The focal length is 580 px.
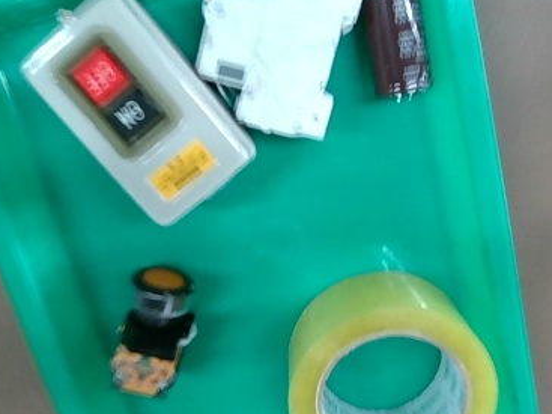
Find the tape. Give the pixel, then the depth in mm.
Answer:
(393, 380), 353 mm

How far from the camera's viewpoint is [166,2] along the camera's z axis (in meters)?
0.294

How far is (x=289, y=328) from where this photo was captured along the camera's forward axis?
34.3 cm

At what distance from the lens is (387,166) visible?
0.318 meters

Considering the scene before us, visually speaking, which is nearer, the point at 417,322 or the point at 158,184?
the point at 158,184

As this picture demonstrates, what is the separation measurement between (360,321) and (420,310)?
0.102ft

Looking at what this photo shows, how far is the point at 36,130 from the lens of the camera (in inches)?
12.31

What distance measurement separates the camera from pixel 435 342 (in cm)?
29.3

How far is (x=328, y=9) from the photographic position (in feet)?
0.874

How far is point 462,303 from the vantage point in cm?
33.8

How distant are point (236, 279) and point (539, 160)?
0.600 feet

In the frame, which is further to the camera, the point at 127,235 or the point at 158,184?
the point at 127,235

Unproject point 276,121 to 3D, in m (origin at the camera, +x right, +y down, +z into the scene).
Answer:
(0.000, -0.040, 0.278)

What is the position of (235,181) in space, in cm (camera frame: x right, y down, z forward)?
(-2.2, -1.4, 32.0)

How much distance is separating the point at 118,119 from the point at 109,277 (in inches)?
4.34

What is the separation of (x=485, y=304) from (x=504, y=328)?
1.7 centimetres

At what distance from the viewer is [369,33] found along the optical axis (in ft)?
0.930

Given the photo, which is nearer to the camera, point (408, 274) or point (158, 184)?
point (158, 184)
